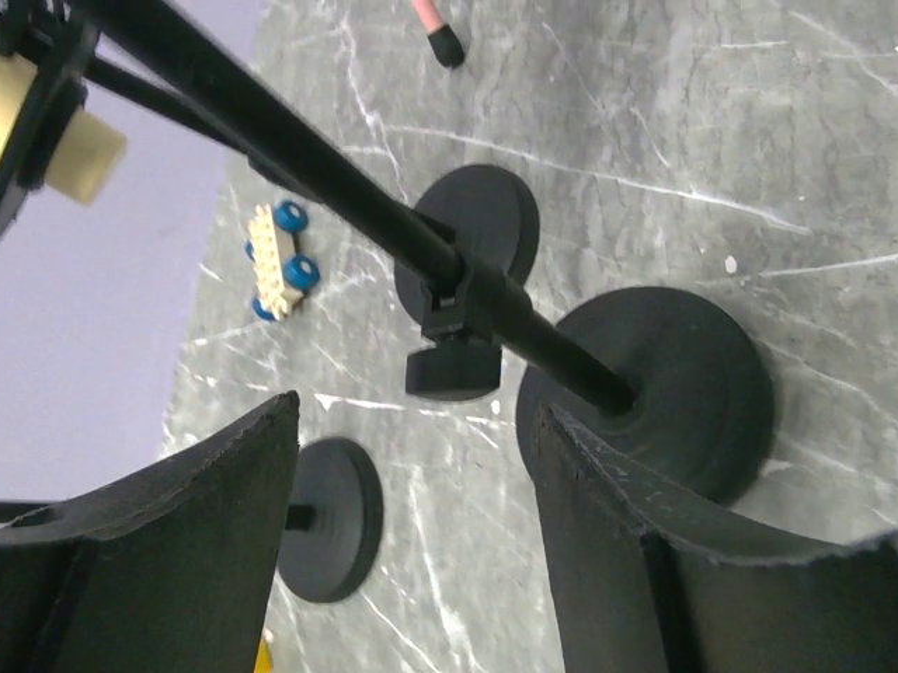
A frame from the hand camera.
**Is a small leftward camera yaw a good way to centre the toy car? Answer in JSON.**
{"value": "yes"}

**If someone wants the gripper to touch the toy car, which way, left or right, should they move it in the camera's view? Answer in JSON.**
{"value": "left"}

